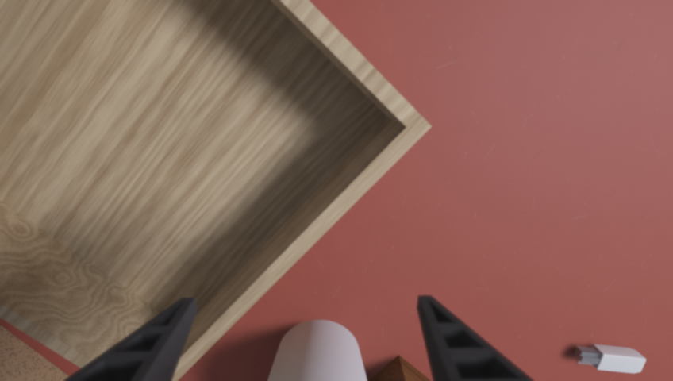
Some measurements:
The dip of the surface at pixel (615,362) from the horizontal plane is 0°.
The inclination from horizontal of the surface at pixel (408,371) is 90°.
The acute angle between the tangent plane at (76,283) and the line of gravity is 0°.
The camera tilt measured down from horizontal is 73°.
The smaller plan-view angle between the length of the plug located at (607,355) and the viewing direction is 78°.
